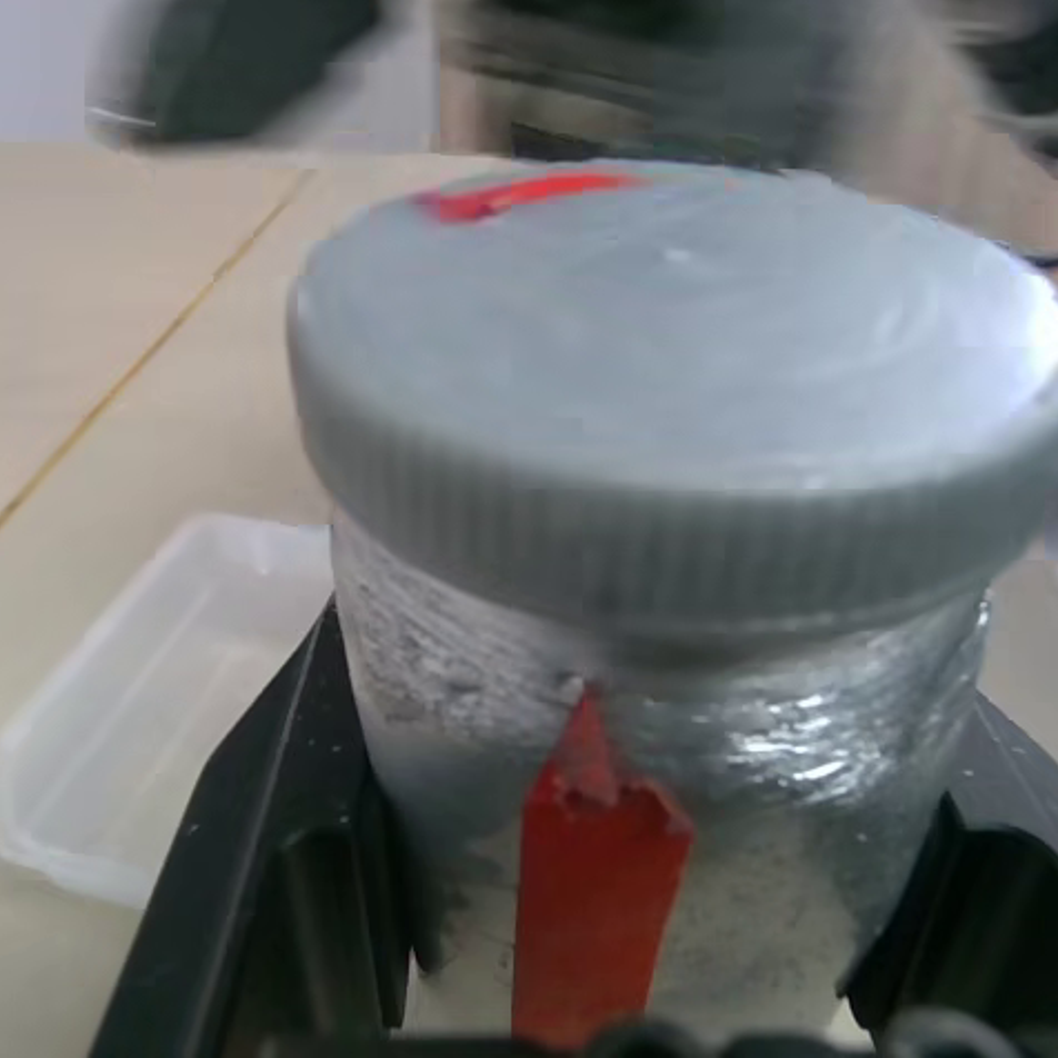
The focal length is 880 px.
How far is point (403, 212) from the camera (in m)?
0.07
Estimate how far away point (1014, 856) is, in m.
0.06
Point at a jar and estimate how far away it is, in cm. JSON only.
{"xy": [716, 545], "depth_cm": 4.9}
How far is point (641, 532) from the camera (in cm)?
4.9
